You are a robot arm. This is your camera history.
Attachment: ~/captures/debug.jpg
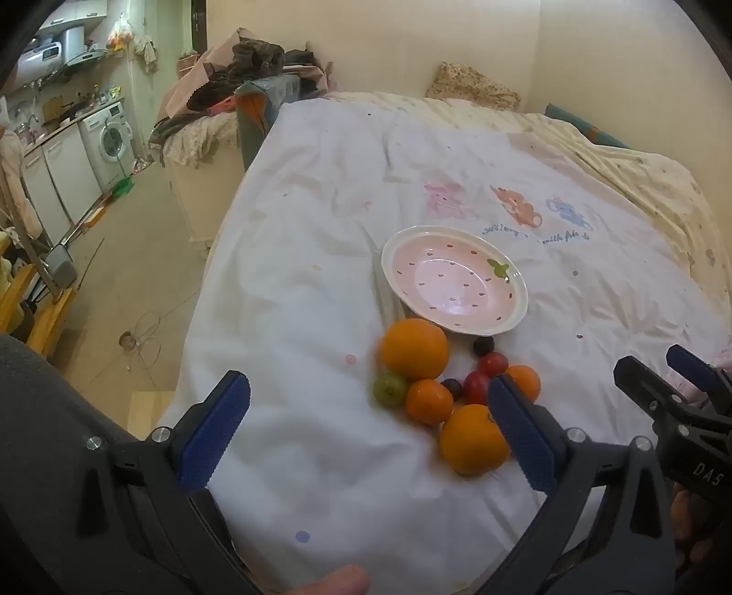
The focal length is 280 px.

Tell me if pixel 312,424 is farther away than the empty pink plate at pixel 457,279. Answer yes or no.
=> No
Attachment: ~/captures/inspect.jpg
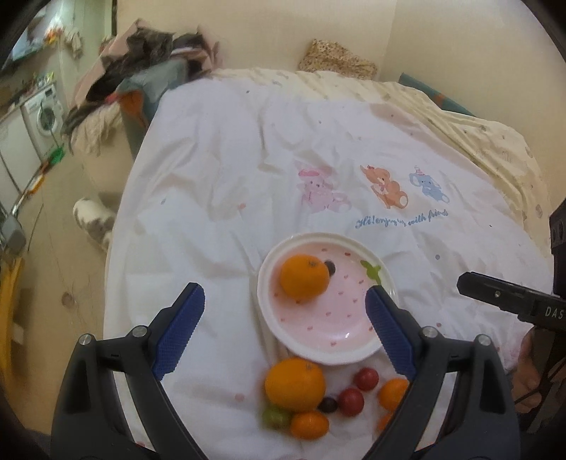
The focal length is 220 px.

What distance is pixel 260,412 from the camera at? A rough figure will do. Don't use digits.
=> Seventeen centimetres
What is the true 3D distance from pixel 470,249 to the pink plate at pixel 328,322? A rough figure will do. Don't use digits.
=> Thirty-six centimetres
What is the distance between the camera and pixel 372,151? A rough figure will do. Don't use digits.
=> Fifty-four centimetres
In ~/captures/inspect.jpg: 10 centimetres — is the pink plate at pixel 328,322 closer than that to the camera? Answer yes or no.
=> No
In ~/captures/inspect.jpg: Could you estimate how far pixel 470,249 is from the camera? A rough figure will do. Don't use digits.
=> Thirty-four centimetres
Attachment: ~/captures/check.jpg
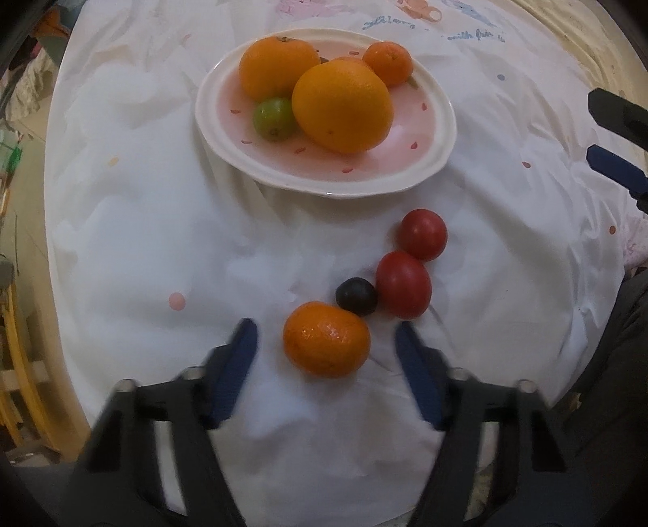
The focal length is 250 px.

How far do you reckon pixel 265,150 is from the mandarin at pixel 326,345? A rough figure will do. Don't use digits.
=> Thirteen centimetres
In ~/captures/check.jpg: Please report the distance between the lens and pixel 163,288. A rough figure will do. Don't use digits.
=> Twelve centimetres
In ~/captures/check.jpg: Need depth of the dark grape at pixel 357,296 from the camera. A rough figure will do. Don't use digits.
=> Fourteen centimetres
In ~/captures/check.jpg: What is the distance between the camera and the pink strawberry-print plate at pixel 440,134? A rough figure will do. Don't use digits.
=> Fifteen centimetres
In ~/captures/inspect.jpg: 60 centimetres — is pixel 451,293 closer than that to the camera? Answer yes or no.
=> Yes
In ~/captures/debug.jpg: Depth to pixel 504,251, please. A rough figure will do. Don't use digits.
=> Forty centimetres
